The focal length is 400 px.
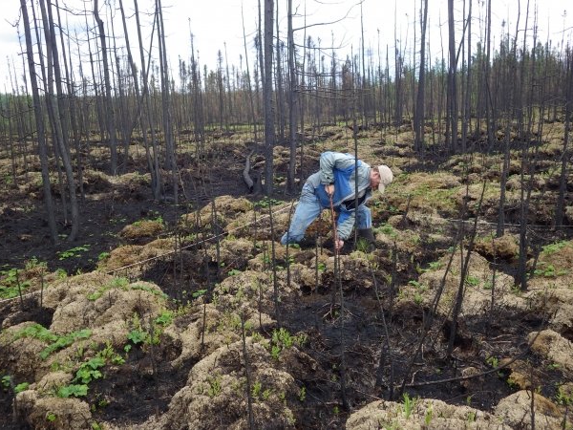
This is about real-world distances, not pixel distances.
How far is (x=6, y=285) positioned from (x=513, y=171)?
12.2 meters

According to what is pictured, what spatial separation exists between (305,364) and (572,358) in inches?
85.7

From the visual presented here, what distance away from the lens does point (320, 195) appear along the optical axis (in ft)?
20.5

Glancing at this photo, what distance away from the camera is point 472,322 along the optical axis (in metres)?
3.89

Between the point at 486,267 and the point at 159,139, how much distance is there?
2087 cm

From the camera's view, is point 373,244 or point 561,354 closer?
point 561,354

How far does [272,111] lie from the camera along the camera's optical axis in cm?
1060

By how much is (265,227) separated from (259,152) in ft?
41.5

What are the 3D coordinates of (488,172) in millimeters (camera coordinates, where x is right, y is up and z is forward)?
(5765, 1213, 11256)

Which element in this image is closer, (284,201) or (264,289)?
(264,289)

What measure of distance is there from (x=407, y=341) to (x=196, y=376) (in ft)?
6.30

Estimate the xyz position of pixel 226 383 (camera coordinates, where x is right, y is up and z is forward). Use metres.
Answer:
(-0.43, -1.21, 2.91)

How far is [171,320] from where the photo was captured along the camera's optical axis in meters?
4.08

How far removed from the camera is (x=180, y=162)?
1740 centimetres

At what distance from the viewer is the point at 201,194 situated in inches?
494

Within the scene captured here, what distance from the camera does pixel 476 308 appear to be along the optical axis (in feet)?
13.3

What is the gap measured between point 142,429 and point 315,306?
210 cm

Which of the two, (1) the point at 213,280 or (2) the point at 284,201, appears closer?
(1) the point at 213,280

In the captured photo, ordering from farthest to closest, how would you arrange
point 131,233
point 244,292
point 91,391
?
point 131,233 → point 244,292 → point 91,391

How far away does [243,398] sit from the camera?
109 inches

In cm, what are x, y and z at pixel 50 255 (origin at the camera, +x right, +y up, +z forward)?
(-437, -75, 758)

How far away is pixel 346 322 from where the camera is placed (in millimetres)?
4083

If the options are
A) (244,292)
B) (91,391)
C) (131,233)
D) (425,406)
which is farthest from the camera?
(131,233)
